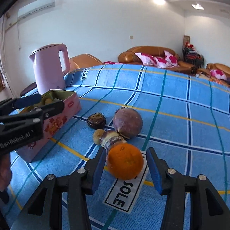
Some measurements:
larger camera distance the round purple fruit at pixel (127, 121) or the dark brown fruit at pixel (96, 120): the dark brown fruit
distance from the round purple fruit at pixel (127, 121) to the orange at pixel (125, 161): 6.4 centimetres
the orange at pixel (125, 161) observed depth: 11.1 centimetres
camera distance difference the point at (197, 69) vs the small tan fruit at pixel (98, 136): 203.6 centimetres
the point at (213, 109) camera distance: 21.2 centimetres
